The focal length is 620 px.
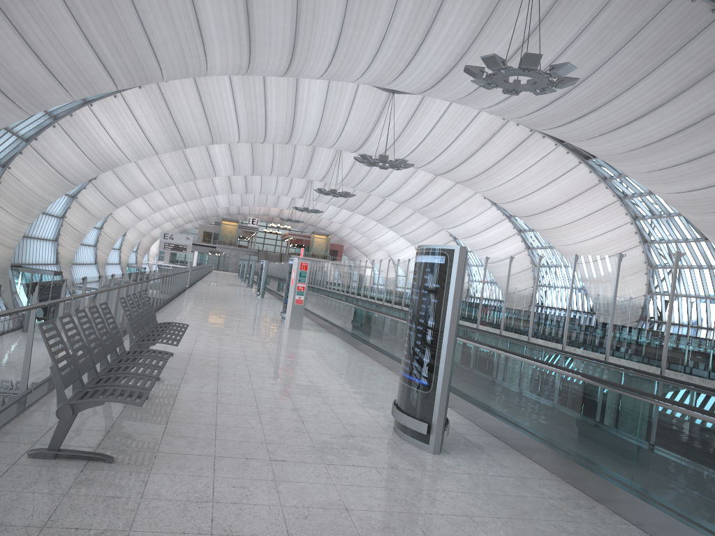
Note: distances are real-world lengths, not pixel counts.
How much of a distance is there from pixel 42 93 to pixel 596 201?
125ft

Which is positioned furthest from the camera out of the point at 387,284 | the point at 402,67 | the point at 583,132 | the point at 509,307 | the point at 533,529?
the point at 583,132

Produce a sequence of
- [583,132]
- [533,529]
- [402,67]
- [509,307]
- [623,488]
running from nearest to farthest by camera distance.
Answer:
[533,529]
[623,488]
[509,307]
[402,67]
[583,132]

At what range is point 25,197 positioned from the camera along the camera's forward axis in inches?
1648

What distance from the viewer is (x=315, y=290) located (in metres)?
29.0

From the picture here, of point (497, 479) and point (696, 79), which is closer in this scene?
point (497, 479)

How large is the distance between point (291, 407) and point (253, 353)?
3.92m

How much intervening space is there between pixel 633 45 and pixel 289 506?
27.9m

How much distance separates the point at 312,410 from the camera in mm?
6645

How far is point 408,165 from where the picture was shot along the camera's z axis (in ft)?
131

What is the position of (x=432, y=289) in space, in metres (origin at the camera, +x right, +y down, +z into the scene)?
(0.70, 0.20, 5.76)

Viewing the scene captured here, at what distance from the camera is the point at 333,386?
8272 mm

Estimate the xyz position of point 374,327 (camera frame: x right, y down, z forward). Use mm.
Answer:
(346, 1209, 12539)

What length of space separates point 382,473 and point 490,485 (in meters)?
0.86

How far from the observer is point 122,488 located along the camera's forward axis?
3767 mm

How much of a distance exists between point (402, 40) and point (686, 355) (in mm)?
23783

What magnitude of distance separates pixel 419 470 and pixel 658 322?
11.3 ft

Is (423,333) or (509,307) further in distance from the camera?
(509,307)

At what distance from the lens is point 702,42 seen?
2581cm

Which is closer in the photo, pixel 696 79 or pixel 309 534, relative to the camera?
pixel 309 534

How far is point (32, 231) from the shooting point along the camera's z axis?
5117 cm

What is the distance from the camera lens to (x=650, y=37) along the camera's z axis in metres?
25.9

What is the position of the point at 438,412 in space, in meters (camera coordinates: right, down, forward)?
(0.72, 1.29, 5.53)
